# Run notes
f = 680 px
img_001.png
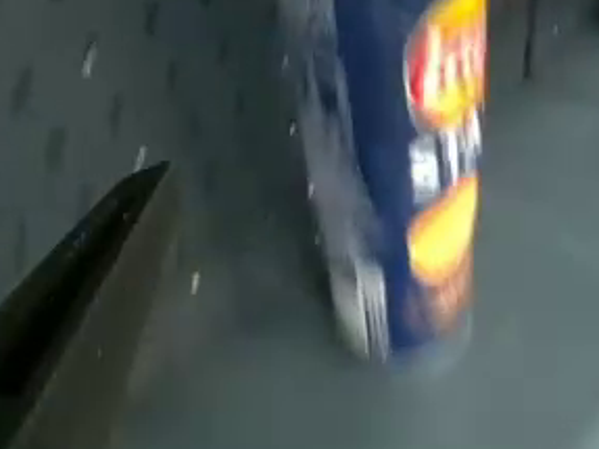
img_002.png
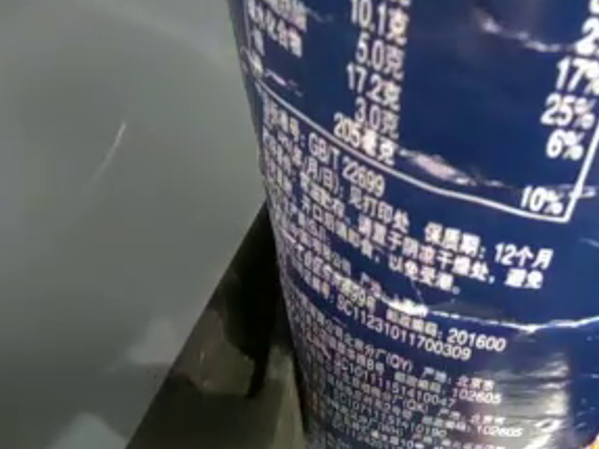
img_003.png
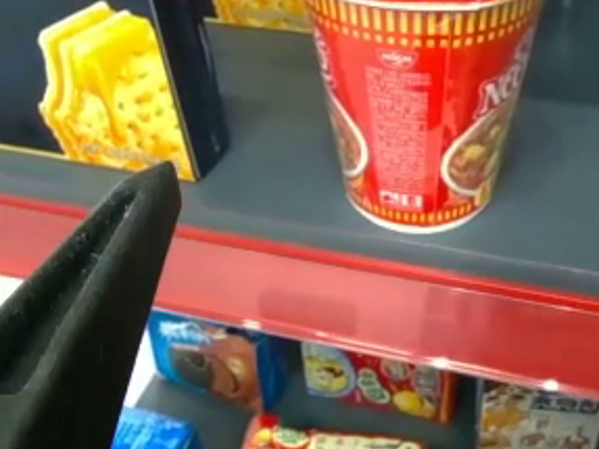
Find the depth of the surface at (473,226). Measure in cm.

27.2 cm

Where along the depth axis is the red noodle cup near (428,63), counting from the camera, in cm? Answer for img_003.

21.9 cm

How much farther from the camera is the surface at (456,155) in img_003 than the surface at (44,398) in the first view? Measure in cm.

16.4 cm

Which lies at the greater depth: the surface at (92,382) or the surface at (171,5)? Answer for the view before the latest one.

the surface at (171,5)

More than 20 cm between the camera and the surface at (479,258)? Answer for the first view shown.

yes

